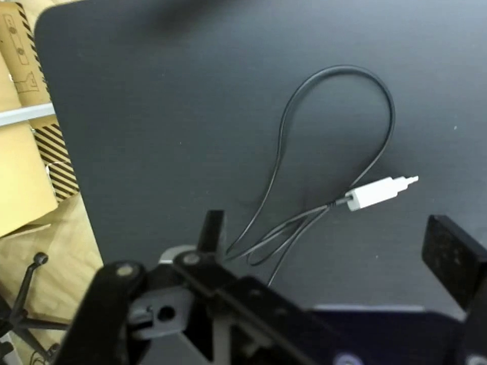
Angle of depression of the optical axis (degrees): 61°
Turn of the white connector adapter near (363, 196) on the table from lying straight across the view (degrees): 30°
